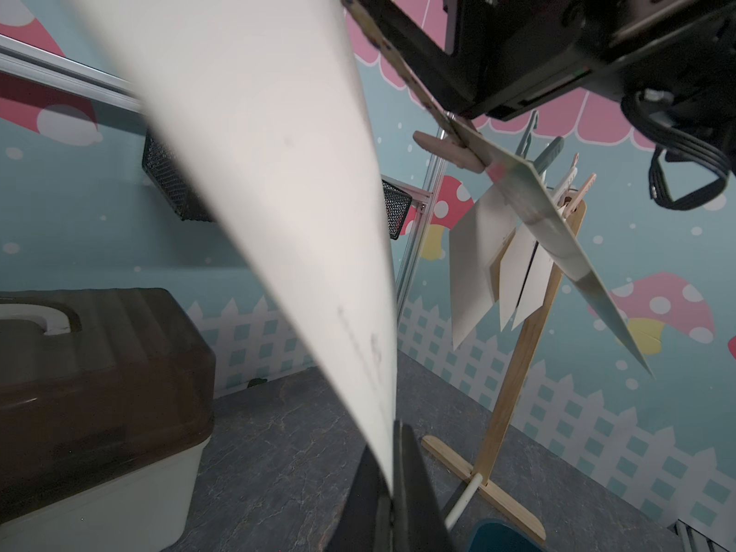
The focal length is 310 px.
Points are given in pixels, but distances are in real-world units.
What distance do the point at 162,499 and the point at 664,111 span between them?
444 mm

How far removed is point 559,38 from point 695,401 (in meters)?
0.767

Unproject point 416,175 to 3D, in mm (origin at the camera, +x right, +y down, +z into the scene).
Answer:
(138, -264, 841)

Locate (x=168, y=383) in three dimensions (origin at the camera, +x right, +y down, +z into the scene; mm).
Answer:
(-166, 84, 273)

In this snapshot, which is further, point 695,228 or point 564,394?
point 564,394

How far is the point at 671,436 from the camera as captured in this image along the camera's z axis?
57.1 centimetres

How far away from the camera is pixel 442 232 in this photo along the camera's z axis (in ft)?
2.869

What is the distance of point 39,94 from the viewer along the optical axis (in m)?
0.335

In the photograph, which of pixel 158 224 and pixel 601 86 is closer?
pixel 601 86

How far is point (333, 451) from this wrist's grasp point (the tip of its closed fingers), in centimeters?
48.5

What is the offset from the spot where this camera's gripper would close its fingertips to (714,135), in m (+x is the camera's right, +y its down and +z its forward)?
(0.142, -0.104, 0.024)

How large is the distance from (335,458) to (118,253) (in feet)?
1.376

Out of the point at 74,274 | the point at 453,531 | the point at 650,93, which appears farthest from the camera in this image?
the point at 453,531

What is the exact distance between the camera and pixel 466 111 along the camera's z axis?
14.2 cm

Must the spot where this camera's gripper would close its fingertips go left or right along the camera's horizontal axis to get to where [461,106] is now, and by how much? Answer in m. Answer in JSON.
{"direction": "right", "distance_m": 0.037}

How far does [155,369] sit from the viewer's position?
0.268 meters

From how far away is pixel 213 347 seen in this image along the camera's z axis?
0.577 meters

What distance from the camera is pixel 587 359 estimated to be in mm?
657

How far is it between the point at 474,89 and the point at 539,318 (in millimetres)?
386

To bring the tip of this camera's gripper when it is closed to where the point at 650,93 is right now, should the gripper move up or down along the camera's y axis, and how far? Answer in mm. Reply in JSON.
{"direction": "up", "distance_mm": 114}

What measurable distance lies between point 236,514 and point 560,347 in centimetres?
68.6

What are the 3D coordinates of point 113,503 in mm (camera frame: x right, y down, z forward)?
(-204, 171, 268)

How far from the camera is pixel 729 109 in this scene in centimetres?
11.0

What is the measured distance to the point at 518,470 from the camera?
589 mm

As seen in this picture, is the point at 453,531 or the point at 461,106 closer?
the point at 461,106

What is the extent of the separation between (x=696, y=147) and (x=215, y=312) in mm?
606

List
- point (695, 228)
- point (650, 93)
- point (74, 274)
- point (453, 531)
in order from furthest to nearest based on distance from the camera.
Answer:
point (695, 228), point (453, 531), point (74, 274), point (650, 93)
